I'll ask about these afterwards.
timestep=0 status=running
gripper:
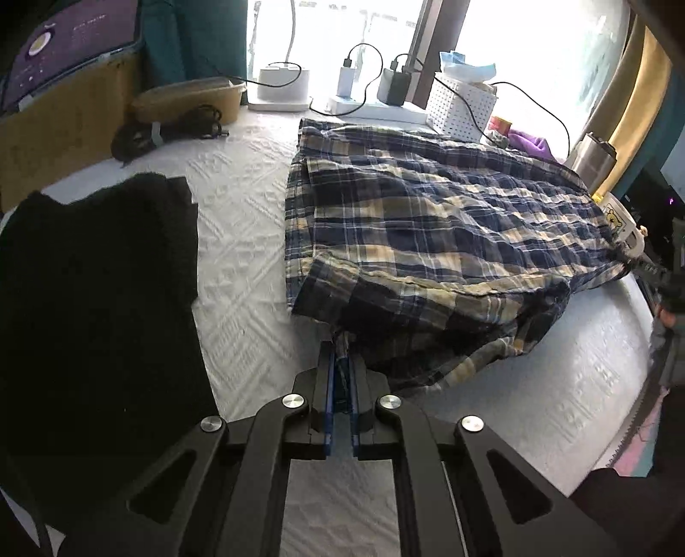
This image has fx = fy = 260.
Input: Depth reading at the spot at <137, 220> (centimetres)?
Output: about 14.1 centimeters
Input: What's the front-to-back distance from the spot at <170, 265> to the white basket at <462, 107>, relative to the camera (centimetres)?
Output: about 20.3 centimeters
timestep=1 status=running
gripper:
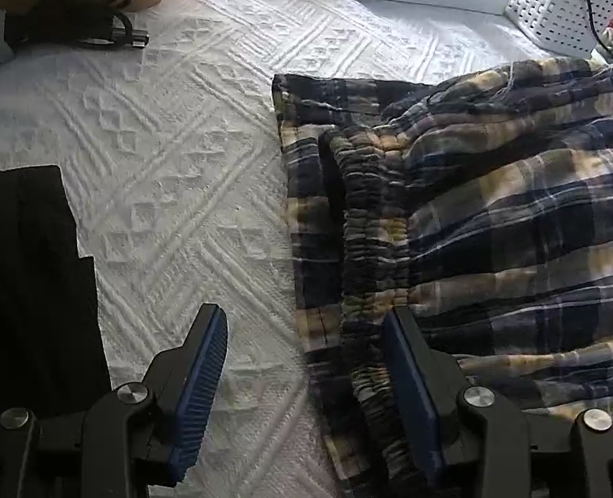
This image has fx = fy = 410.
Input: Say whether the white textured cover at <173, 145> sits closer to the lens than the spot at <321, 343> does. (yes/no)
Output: no
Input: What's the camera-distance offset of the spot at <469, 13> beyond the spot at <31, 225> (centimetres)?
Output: about 20.4 centimeters
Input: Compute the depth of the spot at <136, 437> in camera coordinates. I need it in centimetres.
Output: about 7.1 centimeters
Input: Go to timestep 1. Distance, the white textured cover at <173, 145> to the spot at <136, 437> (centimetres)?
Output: about 13.4 centimeters
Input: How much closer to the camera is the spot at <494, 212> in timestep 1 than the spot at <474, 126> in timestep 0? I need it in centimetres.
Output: 23.7 centimeters
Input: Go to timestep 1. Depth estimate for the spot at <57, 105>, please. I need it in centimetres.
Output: about 16.9 centimeters
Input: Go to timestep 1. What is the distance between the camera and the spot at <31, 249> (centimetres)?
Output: about 11.9 centimeters
